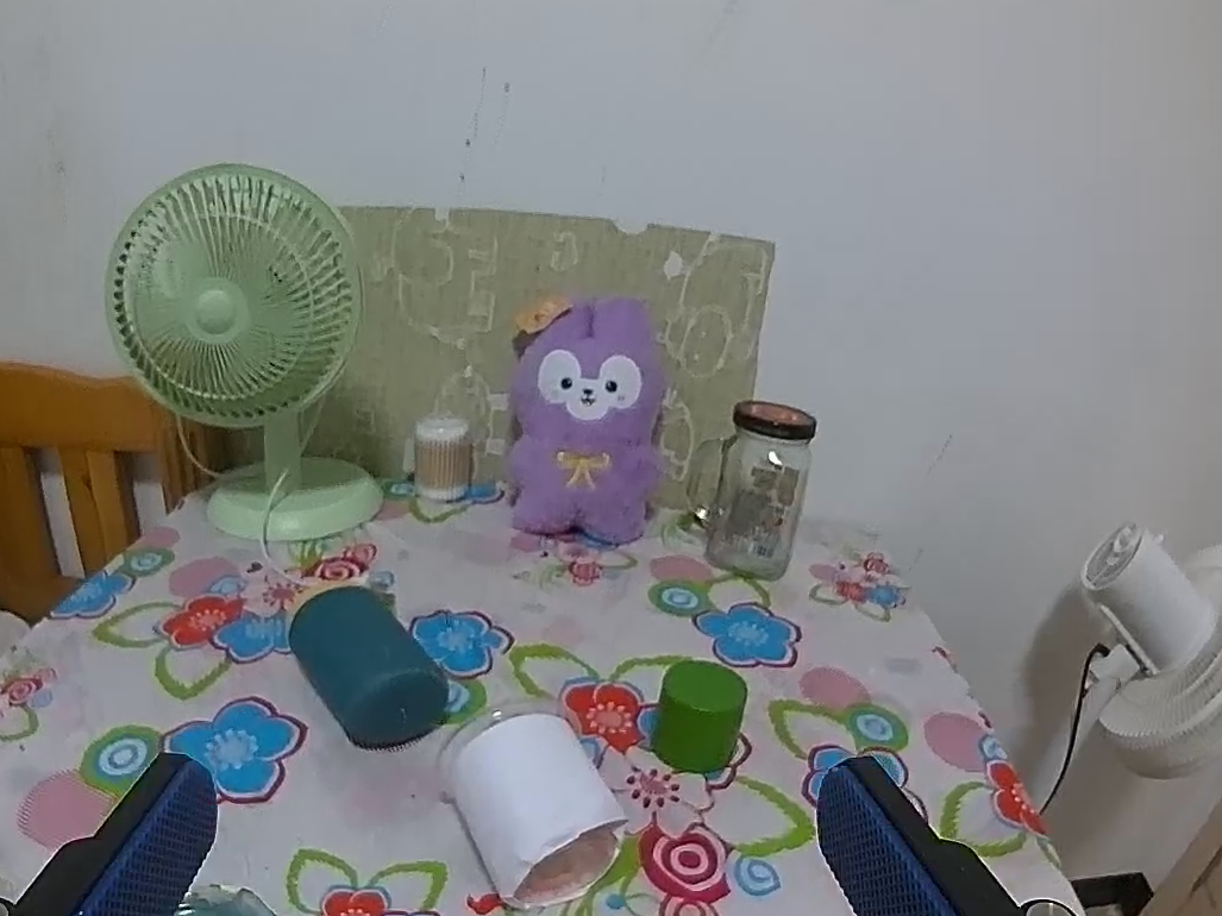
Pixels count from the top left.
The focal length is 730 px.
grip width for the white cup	0.065 m
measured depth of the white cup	0.300 m
